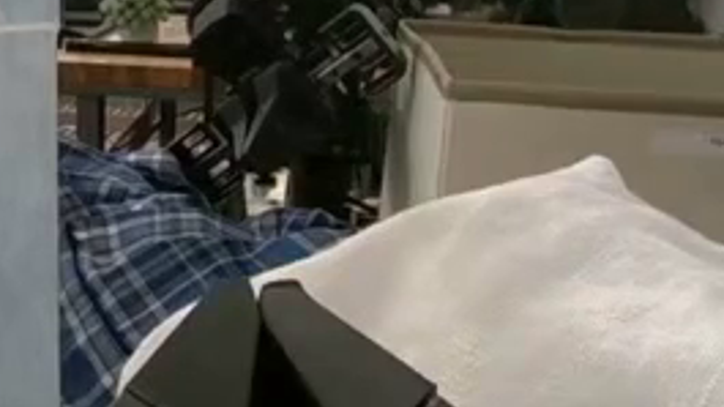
Input: From the camera, how far is pixel (x=717, y=222)?
Output: 46.2 centimeters
Input: How far does pixel (x=392, y=386) lie from the point of view of this shot?
Output: 7.8 centimeters
Input: How much more distant from the viewpoint is pixel (x=514, y=170) than pixel (x=217, y=331)?
Output: 35.5 centimeters
Input: Say which is more distant from the camera: pixel (x=692, y=105) or pixel (x=159, y=34).
Output: pixel (x=159, y=34)
Input: How far away from the viewer does pixel (x=170, y=69) sit?
Output: 179.7 centimeters
